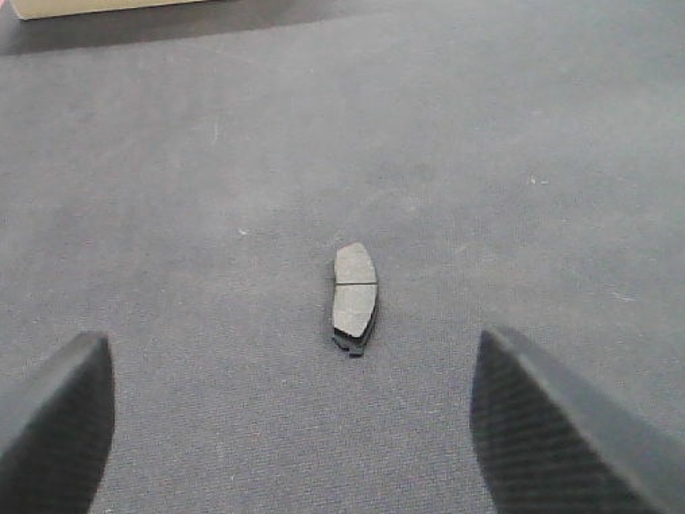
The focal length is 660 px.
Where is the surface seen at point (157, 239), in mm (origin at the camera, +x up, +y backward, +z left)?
(16, -605, 170)

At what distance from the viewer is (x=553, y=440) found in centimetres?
9.5

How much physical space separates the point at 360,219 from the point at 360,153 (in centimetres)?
10.4

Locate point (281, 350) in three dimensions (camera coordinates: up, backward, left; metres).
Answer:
(-0.070, -0.508, 0.046)

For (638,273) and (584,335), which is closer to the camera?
(584,335)

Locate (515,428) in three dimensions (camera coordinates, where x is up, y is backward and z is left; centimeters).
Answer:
(-2.6, -10.6, -2.6)

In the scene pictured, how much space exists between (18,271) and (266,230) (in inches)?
8.78

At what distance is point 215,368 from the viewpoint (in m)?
0.498

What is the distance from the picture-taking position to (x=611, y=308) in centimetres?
52.5

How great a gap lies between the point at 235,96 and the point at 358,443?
476mm

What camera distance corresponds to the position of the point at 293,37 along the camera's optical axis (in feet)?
2.915

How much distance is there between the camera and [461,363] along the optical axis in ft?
1.623

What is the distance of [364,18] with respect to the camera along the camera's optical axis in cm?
91.8

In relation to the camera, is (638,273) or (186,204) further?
(186,204)

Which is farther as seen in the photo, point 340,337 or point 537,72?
point 537,72

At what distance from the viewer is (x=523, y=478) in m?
0.105

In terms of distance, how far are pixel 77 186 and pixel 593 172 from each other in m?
0.508

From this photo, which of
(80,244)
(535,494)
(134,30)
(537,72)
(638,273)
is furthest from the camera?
(134,30)

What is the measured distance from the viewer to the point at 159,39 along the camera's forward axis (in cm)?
90.5

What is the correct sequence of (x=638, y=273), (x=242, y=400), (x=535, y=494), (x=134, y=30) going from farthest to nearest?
(x=134, y=30) > (x=638, y=273) > (x=242, y=400) > (x=535, y=494)

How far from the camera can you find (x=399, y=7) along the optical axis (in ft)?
3.061

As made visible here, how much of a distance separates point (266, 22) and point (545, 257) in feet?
1.844

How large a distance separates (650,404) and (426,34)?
0.566 metres
